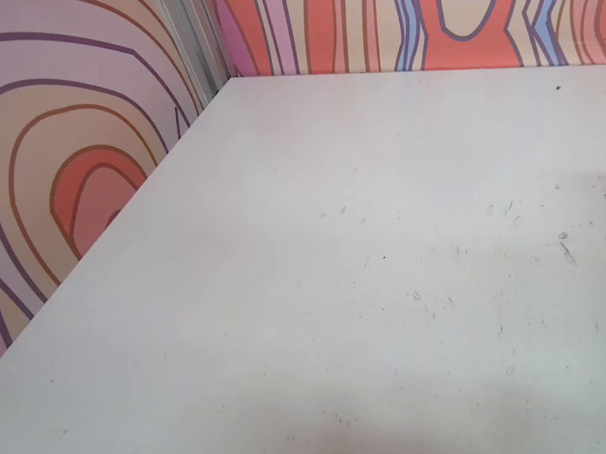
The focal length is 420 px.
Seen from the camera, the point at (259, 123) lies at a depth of 0.39 m.
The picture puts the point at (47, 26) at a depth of 0.36 m.
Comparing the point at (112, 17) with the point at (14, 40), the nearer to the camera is the point at (14, 40).
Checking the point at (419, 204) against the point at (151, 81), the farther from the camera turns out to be the point at (151, 81).
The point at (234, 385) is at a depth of 0.21 m.
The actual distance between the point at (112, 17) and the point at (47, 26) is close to 0.06 m.
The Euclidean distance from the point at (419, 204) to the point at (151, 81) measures 0.30 m.
